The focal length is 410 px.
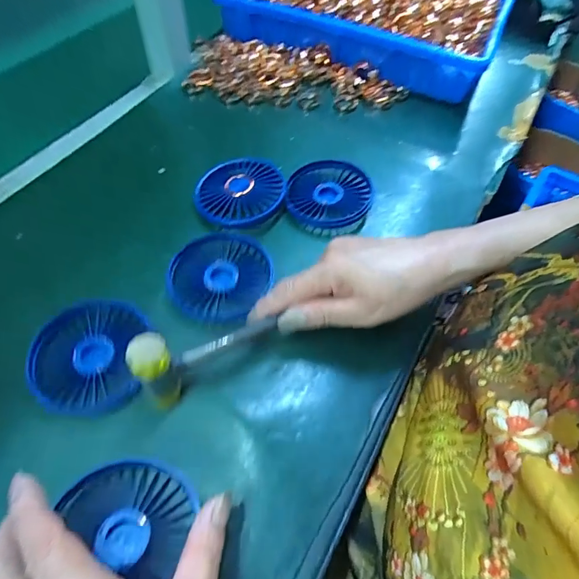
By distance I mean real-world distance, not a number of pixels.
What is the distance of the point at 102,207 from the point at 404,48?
38.2 cm

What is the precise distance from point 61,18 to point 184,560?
0.736 meters

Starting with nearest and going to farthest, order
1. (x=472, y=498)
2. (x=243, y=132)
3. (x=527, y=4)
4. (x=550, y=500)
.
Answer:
1. (x=550, y=500)
2. (x=472, y=498)
3. (x=243, y=132)
4. (x=527, y=4)

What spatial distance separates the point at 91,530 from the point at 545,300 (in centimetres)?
28.3

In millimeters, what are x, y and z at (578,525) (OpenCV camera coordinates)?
(106, 87, 152)

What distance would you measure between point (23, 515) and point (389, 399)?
0.767 ft

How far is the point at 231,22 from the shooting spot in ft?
1.750

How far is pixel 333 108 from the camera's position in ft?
1.667

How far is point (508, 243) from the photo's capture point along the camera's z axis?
0.293 m

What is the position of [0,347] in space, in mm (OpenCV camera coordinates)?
(-228, 45, 326)

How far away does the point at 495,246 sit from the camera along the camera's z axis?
292mm

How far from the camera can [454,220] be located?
1.457ft

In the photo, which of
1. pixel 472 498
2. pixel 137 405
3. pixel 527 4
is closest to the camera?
pixel 472 498

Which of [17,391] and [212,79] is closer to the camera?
[17,391]

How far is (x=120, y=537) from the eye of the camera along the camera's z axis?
0.240 m

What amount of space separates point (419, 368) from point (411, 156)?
10.47 inches

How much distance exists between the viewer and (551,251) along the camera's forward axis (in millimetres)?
252

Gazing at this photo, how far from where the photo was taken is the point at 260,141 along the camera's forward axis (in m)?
0.492

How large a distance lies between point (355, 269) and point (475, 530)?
0.526ft

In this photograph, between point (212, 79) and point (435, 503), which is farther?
point (212, 79)

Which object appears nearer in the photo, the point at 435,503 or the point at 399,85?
the point at 435,503

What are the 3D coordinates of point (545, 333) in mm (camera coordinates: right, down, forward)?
(130, 22, 209)

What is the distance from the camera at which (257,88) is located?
1.625 ft
